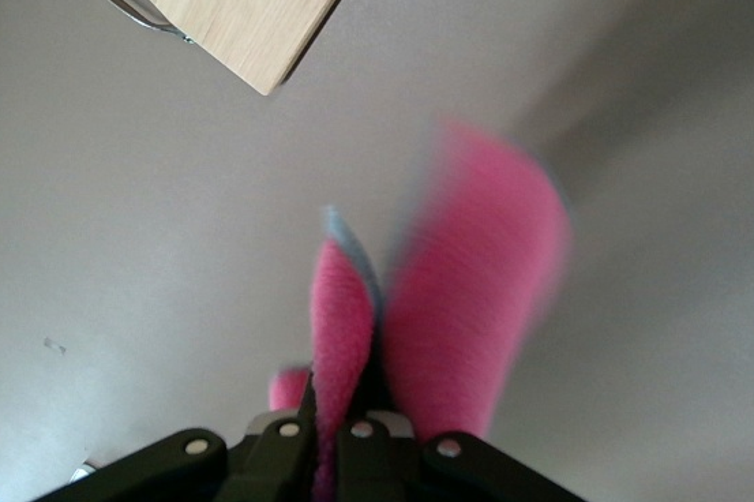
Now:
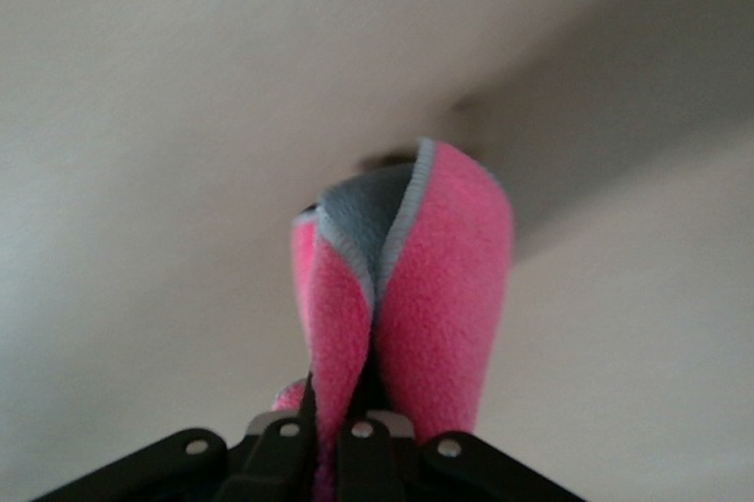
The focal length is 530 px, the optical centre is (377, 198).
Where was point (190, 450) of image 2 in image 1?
on the gripper
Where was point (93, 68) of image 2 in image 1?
[308, 165]
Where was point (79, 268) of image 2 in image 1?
[291, 294]
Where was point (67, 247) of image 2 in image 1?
[284, 280]
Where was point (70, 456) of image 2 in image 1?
hidden
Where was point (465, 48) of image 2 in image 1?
[544, 133]
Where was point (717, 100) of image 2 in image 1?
[725, 149]
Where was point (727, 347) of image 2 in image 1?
out of view
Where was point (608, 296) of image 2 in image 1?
[676, 293]
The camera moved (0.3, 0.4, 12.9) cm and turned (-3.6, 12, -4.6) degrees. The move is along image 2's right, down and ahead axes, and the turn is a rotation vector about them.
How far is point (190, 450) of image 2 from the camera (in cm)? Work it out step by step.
In image 1: it moves with the camera, so can't triangulate
Depth ≈ 10.7 cm
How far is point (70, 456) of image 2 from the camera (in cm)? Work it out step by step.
In image 1: hidden, so can't triangulate
Depth ≈ 47.3 cm
